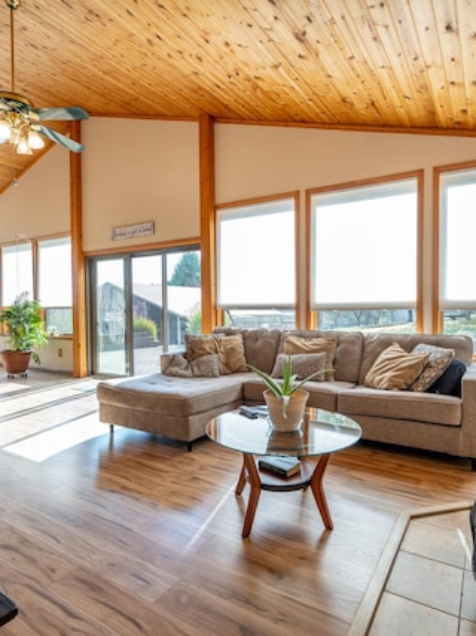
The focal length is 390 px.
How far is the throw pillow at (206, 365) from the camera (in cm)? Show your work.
Opposite edges: (189, 365), (220, 365)
Real size ≈ 31.5 cm
Size in pixels = 220 - 189 = 31 px
Distance from the camera = focal length × real size / size in pixels = 390 × 31.5 / 31 = 396.3 cm
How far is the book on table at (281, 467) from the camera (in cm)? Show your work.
Opposite edges: (258, 466), (300, 468)
Real size ≈ 24.4 cm
Size in pixels = √((300 - 258)² + (468 - 466)²) = 42 px
Distance from the camera = focal length × real size / size in pixels = 390 × 24.4 / 42 = 226.6 cm
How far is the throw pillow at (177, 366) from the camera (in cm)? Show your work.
Opposite edges: (161, 371), (192, 371)
Real size ≈ 30.9 cm
Size in pixels = 192 - 161 = 31 px
Distance from the camera = focal length × real size / size in pixels = 390 × 30.9 / 31 = 388.7 cm
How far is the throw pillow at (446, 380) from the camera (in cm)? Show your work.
Opposite edges: (456, 359), (448, 396)
Real size ≈ 29.3 cm
Size in pixels = √((456 - 448)² + (396 - 359)²) = 38 px
Distance from the camera = focal length × real size / size in pixels = 390 × 29.3 / 38 = 300.7 cm
